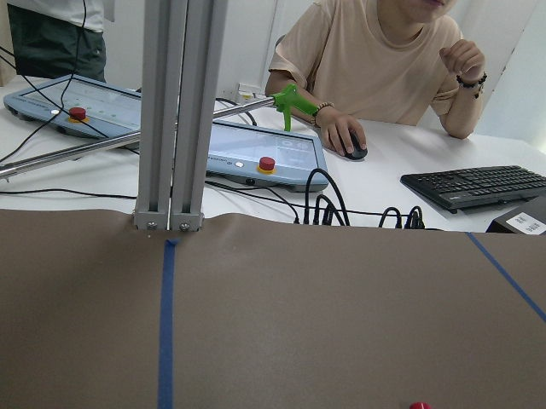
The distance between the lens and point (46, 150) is 70cm.
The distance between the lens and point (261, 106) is 88cm.
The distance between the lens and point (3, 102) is 77cm.
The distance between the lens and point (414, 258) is 47cm.
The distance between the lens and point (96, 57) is 128cm.
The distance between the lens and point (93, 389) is 27cm.
